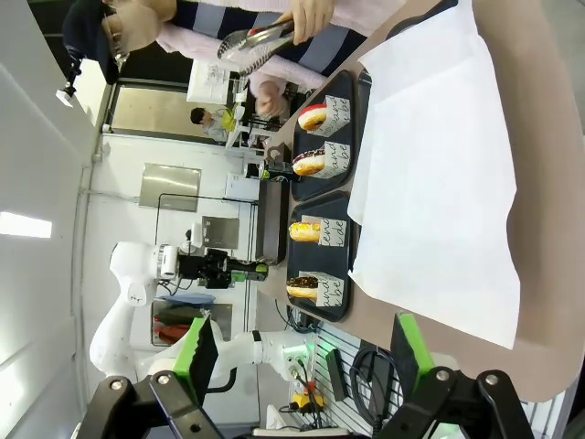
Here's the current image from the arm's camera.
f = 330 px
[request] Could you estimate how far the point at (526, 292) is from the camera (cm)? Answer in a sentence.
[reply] Looking through the camera, the point at (526, 292) is about 28.9 centimetres away.
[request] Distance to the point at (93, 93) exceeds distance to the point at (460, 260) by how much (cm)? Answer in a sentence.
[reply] Behind the point at (460, 260), at a greater camera distance, sits the point at (93, 93), by 270.5 centimetres.
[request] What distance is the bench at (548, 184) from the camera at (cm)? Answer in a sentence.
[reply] From the viewpoint of this photo, the bench at (548, 184) is 26.7 centimetres away.
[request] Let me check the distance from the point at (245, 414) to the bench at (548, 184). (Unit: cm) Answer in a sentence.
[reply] distance from the point at (245, 414) to the bench at (548, 184) is roughly 381.7 centimetres
